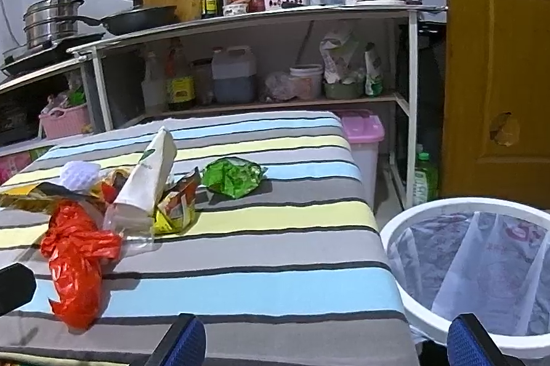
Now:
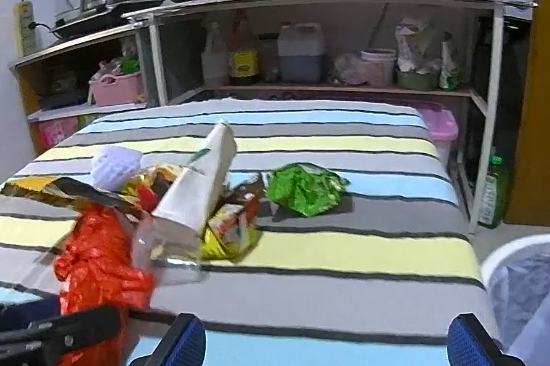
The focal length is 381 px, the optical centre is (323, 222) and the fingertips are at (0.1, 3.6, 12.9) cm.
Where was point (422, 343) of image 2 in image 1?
[323, 268]
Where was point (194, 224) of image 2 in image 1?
[146, 206]
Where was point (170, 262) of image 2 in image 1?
[130, 239]
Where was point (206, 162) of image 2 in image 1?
[152, 160]
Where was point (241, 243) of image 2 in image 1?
[183, 219]
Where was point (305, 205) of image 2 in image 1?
[233, 189]
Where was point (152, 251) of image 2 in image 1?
[116, 229]
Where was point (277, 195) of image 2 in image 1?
[210, 183]
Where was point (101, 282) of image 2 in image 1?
[81, 246]
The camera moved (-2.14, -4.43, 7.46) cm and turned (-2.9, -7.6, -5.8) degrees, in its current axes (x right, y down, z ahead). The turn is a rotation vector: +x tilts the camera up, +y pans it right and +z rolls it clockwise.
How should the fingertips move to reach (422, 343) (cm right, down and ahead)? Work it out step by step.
Same point in image 1: (323, 268)
Lens distortion: too large to triangulate
Estimated depth ≈ 19.1 cm
Right of the camera ≈ 5.3 cm
Down from the camera ≈ 6.5 cm
From the fingertips = (right, down, depth) − fingertips = (5.3, 6.5, 19.1) − (0.1, 3.6, 12.9) = (5.2, 2.9, 6.2) cm
Would closing now pinch that exact spot? no
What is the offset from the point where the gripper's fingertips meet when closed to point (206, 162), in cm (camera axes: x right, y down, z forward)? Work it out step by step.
Same point in image 1: (152, 160)
Lens distortion: too large to triangulate
Estimated depth ≈ 24.6 cm
Right of the camera ≈ -7.9 cm
Down from the camera ≈ -4.0 cm
From the fingertips = (right, down, depth) − fingertips = (-7.9, -4.0, 24.6) − (0.1, 3.6, 12.9) = (-8.0, -7.6, 11.7) cm
Would closing now pinch that exact spot? no
